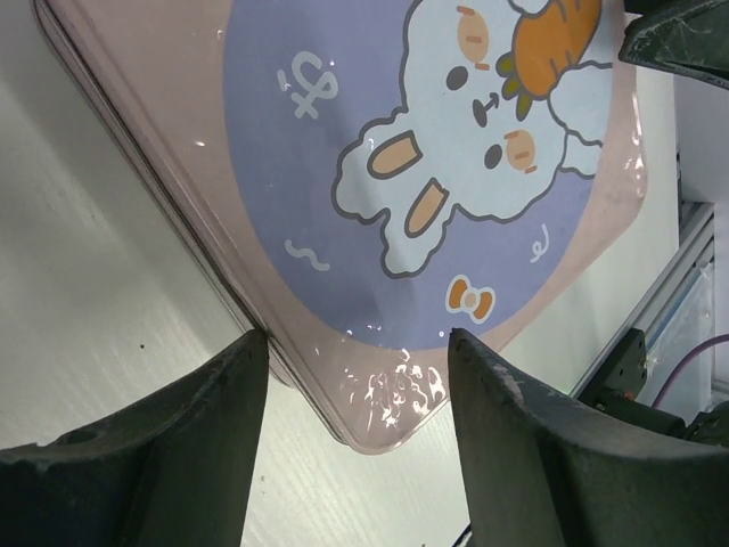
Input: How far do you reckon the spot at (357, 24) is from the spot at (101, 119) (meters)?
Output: 0.085
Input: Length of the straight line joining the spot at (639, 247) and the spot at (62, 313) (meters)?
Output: 0.449
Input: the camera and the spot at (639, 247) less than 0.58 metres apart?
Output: Yes.
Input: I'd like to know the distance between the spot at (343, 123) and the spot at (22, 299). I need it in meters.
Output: 0.111
